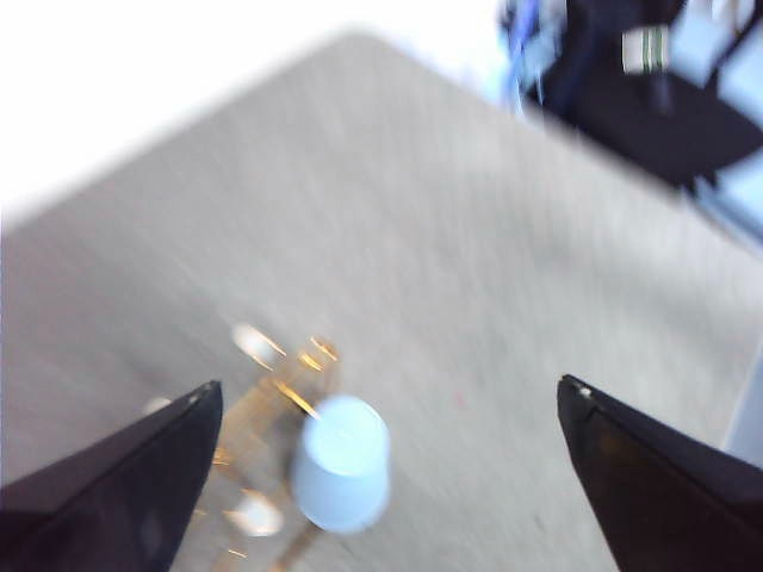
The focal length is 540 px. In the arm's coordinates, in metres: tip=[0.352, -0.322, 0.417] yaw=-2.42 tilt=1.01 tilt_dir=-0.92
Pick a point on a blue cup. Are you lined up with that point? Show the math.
Blue cup: pixel (340, 467)
Spot straight below the gripper: below the picture
Offset right in the picture ≈ -0.009 m
Offset up in the picture ≈ 0.067 m
Picture right, in the arm's axes = (cos(yaw), sin(yaw)) = (cos(-2.42), sin(-2.42)) = (-0.751, -0.661)
Picture up, in the arm's axes = (-sin(yaw), cos(yaw)) = (0.661, -0.751)
Move = offset right · picture right + offset up · picture up = -0.009 · (-0.751, -0.661) + 0.067 · (0.661, -0.751) = (0.051, -0.044) m
Target = tip + move = (0.352, -0.322) + (0.051, -0.044) = (0.403, -0.366) m
Distance to move = √(0.051² + (-0.044)²) = 0.067 m
Lined up (within 0.02 m)? 0.067 ≥ 0.02, so no
